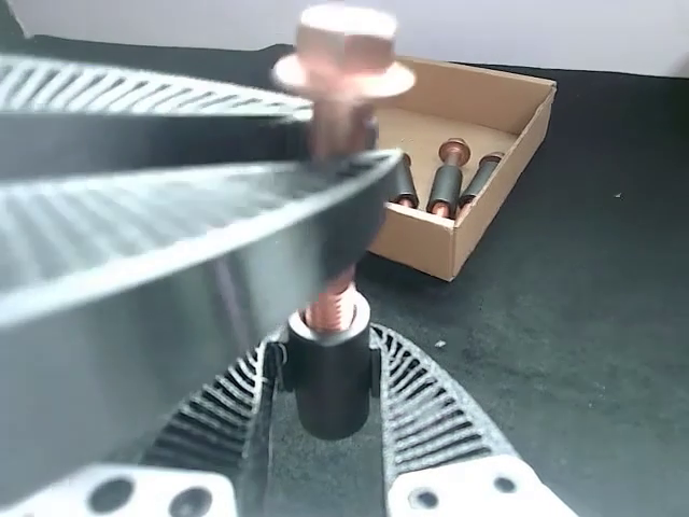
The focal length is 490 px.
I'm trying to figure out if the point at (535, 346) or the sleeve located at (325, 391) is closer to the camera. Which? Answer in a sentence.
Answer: I'd say the sleeve located at (325, 391).
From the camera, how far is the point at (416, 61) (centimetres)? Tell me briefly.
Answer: Close to 35.7cm.
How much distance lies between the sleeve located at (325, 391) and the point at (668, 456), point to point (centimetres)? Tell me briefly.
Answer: Somewhere around 16.1cm.
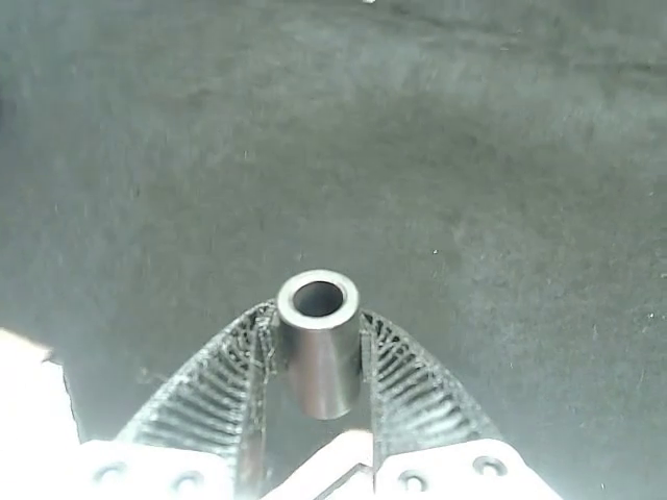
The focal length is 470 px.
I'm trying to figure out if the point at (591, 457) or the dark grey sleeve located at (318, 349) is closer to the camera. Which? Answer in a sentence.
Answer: I'd say the dark grey sleeve located at (318, 349).
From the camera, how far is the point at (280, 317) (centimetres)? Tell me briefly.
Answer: Close to 11.6cm.
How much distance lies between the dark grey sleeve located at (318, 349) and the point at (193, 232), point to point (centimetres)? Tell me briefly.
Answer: Somewhere around 15.6cm.
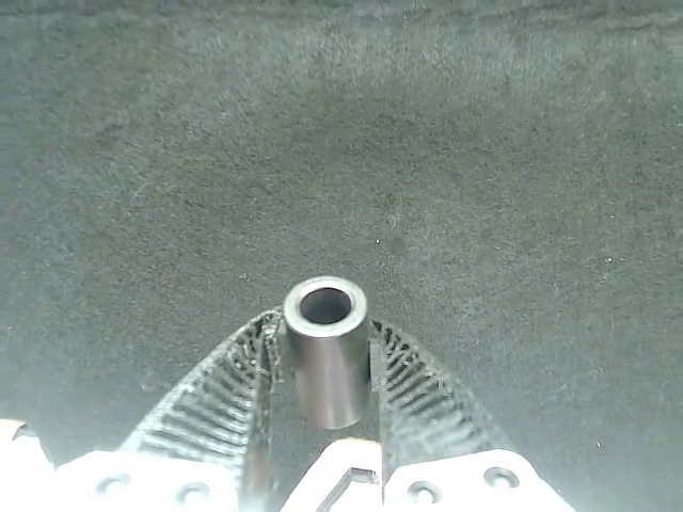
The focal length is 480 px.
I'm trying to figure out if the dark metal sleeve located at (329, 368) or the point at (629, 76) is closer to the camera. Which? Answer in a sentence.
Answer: I'd say the dark metal sleeve located at (329, 368).
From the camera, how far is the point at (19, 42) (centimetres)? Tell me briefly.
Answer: Close to 24.7cm.
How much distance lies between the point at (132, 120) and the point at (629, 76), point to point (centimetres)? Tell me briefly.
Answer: Somewhere around 23.7cm.
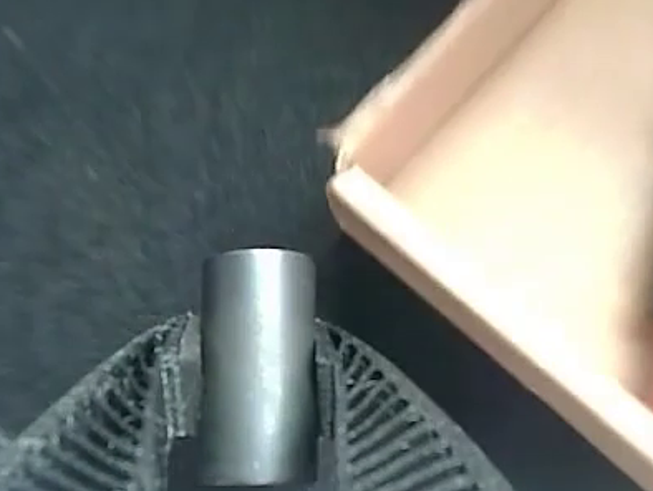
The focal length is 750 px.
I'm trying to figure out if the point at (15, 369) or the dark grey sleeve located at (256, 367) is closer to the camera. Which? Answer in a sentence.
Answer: I'd say the dark grey sleeve located at (256, 367).
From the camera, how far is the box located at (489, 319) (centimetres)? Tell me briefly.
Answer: Close to 12.4cm.
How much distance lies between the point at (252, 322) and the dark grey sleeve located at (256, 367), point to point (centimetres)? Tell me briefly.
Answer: Somewhere around 0.7cm.
